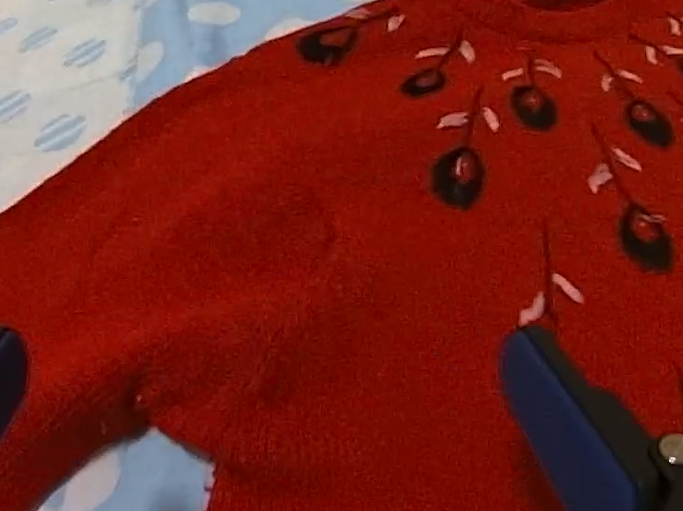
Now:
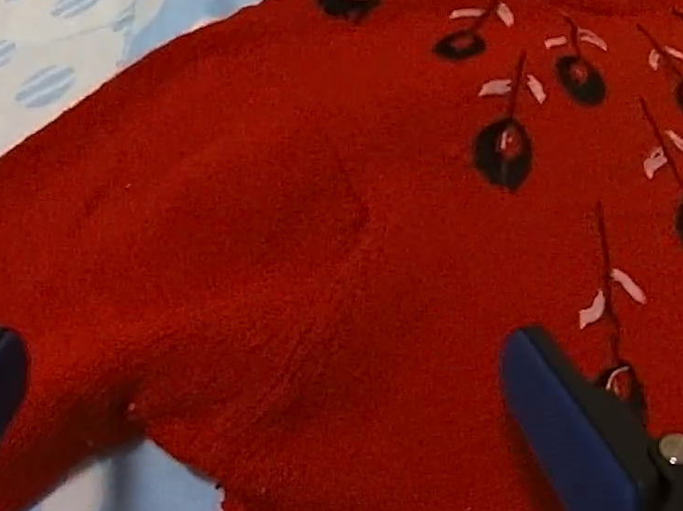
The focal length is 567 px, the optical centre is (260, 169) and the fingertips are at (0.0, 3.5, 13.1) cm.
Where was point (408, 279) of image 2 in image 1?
[369, 287]
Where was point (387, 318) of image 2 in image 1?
[351, 319]
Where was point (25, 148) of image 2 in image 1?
[44, 189]
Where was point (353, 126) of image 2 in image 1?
[326, 159]
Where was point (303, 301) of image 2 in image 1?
[279, 307]
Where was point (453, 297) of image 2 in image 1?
[409, 301]
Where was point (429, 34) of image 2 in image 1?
[397, 74]
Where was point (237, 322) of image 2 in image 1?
[224, 326]
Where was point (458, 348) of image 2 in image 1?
[412, 343]
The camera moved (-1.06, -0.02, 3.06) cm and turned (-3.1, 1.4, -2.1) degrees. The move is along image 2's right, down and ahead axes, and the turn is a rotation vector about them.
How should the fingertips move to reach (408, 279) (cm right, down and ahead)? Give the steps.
In image 1: (369, 287)
Lens distortion: small
Without the rotation = (369, 287) rotated by (3.1, -1.4, 2.1) degrees = (350, 258)
Disparity in x = 350 - 408 = -58 px
Pixels from centre = 350 - 260 = 90 px
Depth = (focal length * move right - pixels from centre * move ahead) / disparity = (567 * (-1.06) - 90 * 3.06) / (-58) = (-601.02 - 275.4) / (-58) = -876.42 / (-58) = 15.1 cm
Right of the camera: about 4.1 cm
Down from the camera: about 3.0 cm
Offset = (right, down, depth) - fingertips = (4.1, 3.0, 15.1) - (0.0, 3.5, 13.1) = (4.1, -0.5, 2.0) cm
If I closed now, would that point be between the fingertips? no
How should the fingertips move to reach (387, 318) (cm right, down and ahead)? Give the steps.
In image 1: (351, 319)
Lens distortion: small
Without the rotation = (351, 319) rotated by (3.1, -1.4, 2.1) degrees = (331, 289)
Disparity in x = 331 - 387 = -56 px
Pixels from centre = 331 - 260 = 71 px
Depth = (focal length * move right - pixels from centre * move ahead) / disparity = (567 * (-1.06) - 71 * 3.06) / (-56) = (-601.02 - 217.26) / (-56) = -818.28 / (-56) = 14.6 cm
Right of the camera: about 3.4 cm
Down from the camera: about 4.0 cm
Offset = (right, down, depth) - fingertips = (3.4, 4.0, 14.6) - (0.0, 3.5, 13.1) = (3.4, 0.5, 1.5) cm
If I closed now, would that point be between the fingertips? maybe
